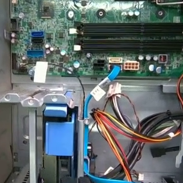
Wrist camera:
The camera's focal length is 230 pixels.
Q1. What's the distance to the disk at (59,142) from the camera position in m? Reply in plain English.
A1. The camera depth at the disk at (59,142) is 0.171 metres.

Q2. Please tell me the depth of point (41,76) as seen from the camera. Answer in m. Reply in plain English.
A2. The range from the camera to point (41,76) is 0.244 metres.

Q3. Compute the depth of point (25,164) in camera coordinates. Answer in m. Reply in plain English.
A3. The camera depth at point (25,164) is 0.324 metres.

